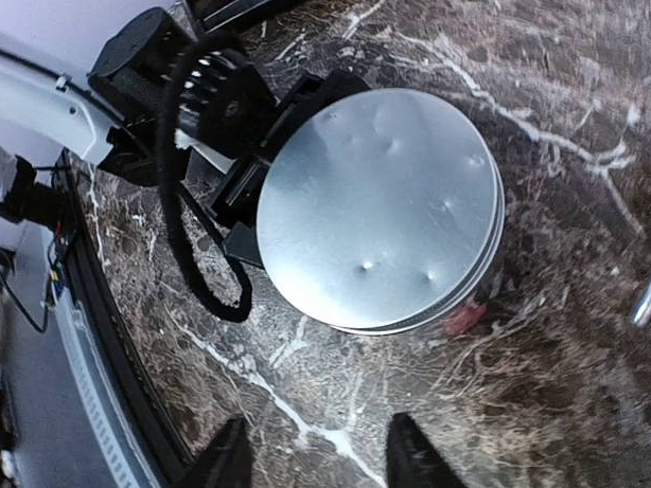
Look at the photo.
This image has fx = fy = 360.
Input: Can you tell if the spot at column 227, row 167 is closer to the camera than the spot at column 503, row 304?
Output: nope
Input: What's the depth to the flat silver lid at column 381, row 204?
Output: Depth: 4.4 inches.
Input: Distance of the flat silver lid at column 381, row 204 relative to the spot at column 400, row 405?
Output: My estimate is 5.0 inches.
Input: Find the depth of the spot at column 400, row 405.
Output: Looks like 7.2 inches.
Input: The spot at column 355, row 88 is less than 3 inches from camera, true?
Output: nope
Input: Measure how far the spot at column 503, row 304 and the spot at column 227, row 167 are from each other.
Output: approx 7.1 inches
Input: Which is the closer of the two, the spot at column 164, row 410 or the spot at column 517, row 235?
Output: Should be the spot at column 517, row 235.
